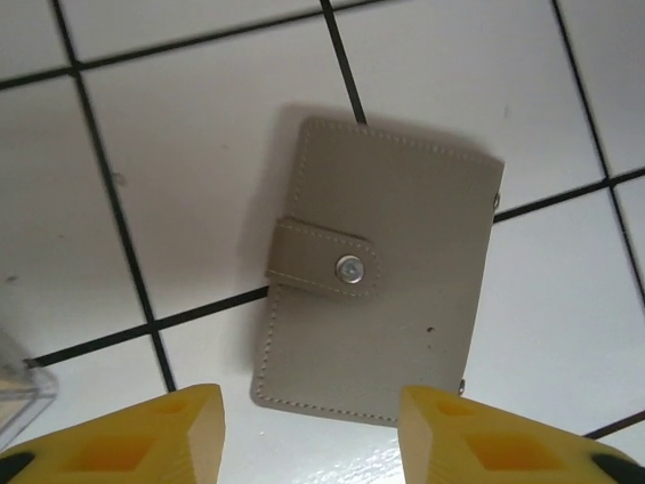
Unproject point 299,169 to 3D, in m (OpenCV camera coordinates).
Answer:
(-0.008, -0.026, 0.159)

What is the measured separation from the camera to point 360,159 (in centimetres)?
16.2

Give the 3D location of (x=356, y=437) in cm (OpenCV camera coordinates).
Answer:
(1.3, 7.6, 17.5)

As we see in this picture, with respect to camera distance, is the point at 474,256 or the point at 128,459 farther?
the point at 474,256

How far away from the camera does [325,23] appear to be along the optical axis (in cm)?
17.9

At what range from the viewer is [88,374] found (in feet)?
0.522

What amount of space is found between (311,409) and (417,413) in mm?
84

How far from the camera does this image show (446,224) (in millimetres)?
167

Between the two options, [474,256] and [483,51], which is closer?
[474,256]

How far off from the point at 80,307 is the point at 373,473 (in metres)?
0.127

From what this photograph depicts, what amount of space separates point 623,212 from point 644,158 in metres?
0.027

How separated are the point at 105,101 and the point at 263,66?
61 mm

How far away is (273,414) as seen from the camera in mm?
171

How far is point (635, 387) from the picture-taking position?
19.7cm

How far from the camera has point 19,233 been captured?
0.157 m

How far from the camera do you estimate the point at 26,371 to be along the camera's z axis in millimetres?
155

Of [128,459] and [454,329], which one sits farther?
[454,329]

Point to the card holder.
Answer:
(380, 273)
